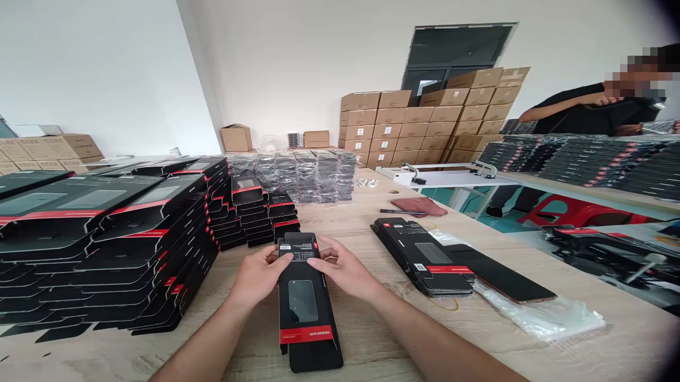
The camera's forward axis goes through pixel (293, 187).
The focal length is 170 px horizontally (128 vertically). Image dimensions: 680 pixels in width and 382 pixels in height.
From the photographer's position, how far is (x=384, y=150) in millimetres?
2351

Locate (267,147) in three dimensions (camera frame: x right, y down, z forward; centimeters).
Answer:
(-25.0, -51.9, 163.9)

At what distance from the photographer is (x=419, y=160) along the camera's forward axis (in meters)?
2.536

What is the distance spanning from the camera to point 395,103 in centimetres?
199.0

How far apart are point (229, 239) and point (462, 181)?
1442 mm

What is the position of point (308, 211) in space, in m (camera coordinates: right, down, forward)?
(0.059, 0.123, 0.663)

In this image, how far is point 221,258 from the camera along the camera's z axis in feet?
1.486

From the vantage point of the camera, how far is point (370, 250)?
457 millimetres

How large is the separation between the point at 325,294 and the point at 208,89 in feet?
7.979

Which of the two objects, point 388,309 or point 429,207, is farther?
point 429,207

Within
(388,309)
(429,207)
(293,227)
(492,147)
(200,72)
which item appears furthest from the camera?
(200,72)

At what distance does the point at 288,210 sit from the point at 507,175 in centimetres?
148.8

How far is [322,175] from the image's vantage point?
0.661 meters

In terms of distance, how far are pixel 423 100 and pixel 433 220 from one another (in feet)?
9.297

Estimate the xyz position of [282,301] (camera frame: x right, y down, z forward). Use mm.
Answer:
(-16, 244, 275)

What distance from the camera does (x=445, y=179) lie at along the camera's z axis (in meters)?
1.114

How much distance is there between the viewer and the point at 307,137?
2335mm

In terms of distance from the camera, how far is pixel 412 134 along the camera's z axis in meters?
2.247

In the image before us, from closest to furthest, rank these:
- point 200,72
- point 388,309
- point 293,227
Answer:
point 388,309 < point 293,227 < point 200,72

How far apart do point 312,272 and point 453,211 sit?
0.656m

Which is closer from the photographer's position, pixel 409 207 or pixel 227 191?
pixel 227 191

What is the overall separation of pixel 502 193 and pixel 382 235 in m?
2.288

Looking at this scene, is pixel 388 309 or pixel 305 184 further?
pixel 305 184
